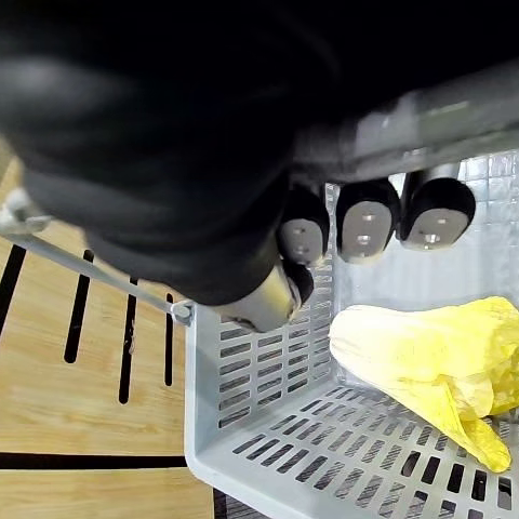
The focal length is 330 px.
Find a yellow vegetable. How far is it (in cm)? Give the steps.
Pixel: (460, 364)
Endpoints: (410, 408), (486, 299)
Size in the image = √((486 - 410)² + (408 - 299)²) = 133 px
Actual size ≈ 12.1 cm
Distance from the camera = focal length · actual size / size in the image = 330 · 12.1 / 133 = 30.0 cm
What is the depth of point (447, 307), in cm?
31.3
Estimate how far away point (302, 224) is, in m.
0.09
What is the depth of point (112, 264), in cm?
7.6
